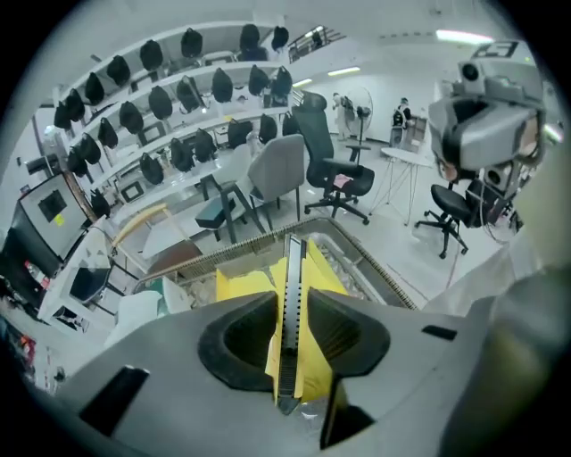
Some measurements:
lens-to-point at column 208, row 260 distance (cm) ... 30.8
greater camera distance (the point at column 190, row 275, the box at pixel column 384, row 281) ... point at column 190, row 275
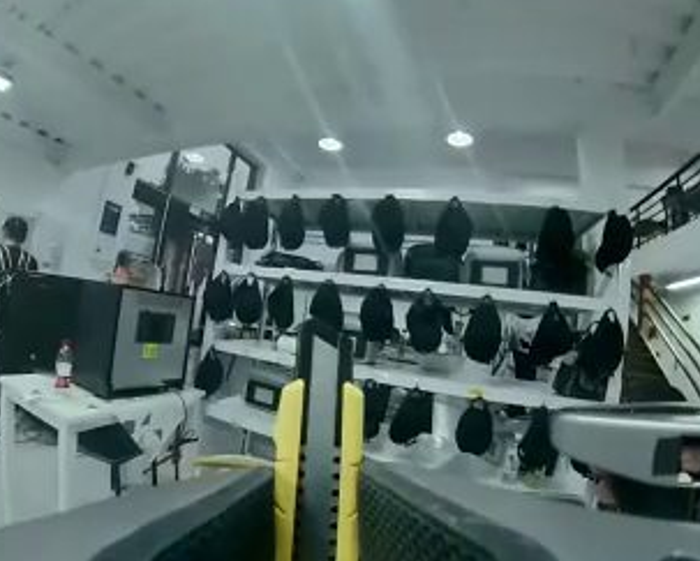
lens-to-point at column 289, row 208 distance (cm) ... 168.9
greater camera distance (the point at column 17, row 382, the point at column 363, row 68) ... point at column 363, row 68
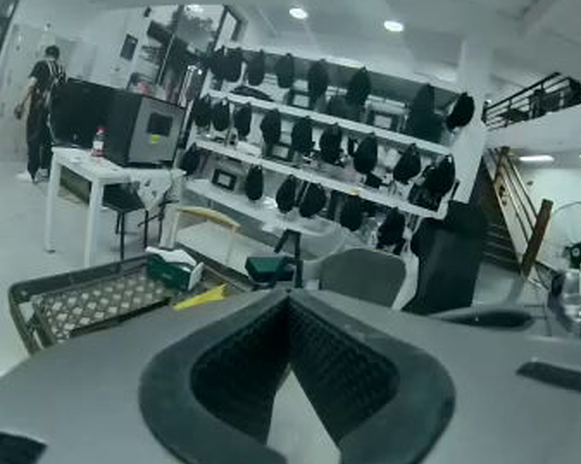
lens-to-worktop at pixel column 78, row 306 distance (cm) ... 57.6
greater camera distance (the point at column 293, row 61, the point at column 307, row 168) ... point at column 307, row 168
